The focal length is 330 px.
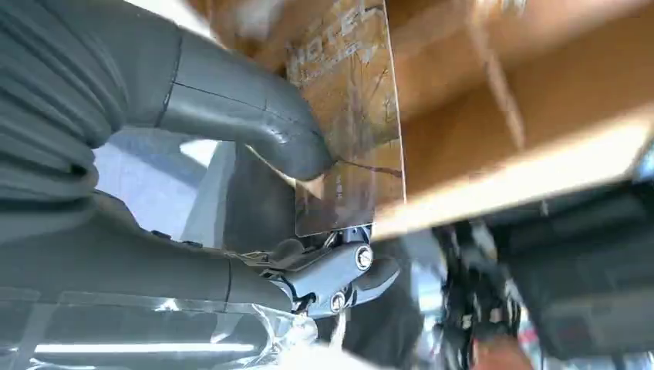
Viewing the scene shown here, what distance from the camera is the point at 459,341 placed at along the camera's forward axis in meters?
1.768

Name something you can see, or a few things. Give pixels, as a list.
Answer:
- brown printed card [350,116]

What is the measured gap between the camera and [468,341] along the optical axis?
5.683ft
